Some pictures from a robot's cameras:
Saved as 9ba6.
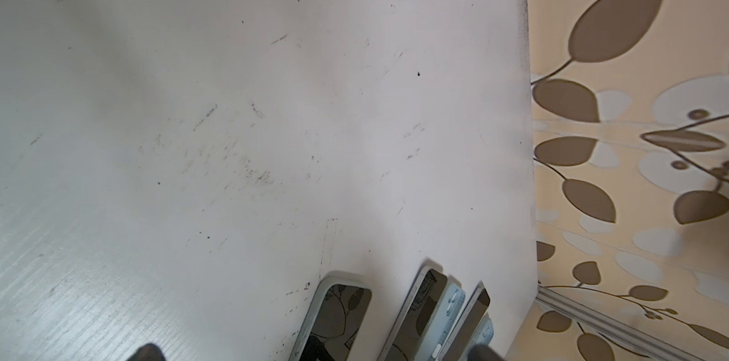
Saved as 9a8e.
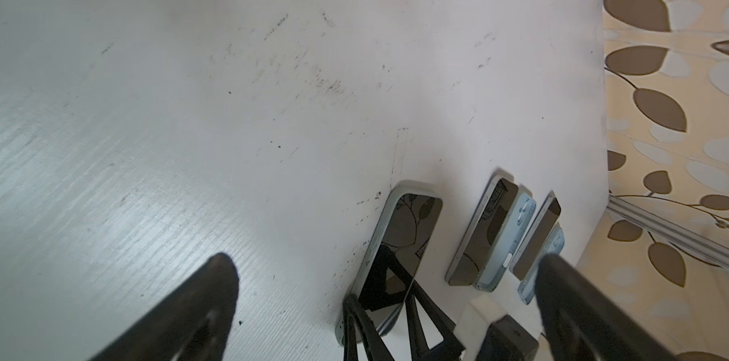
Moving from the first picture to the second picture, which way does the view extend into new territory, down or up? down
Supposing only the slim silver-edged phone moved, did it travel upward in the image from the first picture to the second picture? yes
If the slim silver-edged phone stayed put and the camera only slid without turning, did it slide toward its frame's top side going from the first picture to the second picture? no
